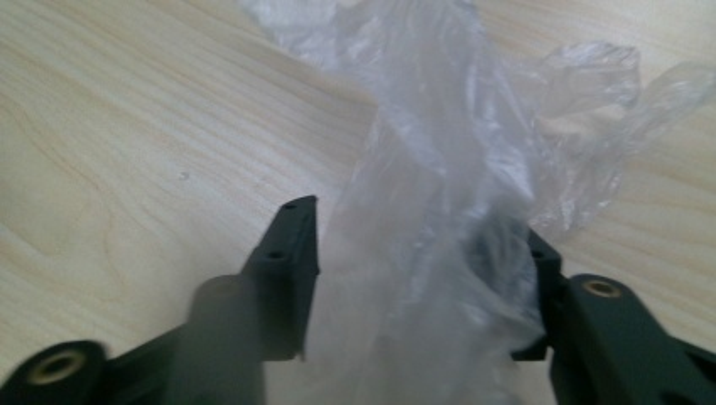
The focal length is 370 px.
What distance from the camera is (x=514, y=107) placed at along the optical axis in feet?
0.447

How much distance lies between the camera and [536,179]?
0.121 meters

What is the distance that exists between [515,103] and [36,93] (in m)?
0.202

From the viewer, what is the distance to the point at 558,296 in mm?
74

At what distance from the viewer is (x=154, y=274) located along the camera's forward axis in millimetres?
129

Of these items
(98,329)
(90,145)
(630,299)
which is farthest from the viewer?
(90,145)

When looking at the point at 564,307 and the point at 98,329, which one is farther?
the point at 98,329

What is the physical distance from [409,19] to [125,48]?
0.432ft

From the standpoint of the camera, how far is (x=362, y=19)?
162mm

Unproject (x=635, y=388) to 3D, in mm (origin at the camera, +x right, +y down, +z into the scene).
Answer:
(37, 25, 48)

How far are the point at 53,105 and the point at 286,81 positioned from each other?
3.95 inches

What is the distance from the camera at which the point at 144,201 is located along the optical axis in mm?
140

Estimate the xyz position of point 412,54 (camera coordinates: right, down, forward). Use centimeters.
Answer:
(2.3, -6.0, 14.9)

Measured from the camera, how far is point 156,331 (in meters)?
0.122

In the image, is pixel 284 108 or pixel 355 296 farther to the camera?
pixel 284 108

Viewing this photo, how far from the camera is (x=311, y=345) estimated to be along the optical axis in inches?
3.77

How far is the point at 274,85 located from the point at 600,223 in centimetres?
14.0

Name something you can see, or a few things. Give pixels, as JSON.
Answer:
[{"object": "crumpled clear plastic bag", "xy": [456, 169]}]
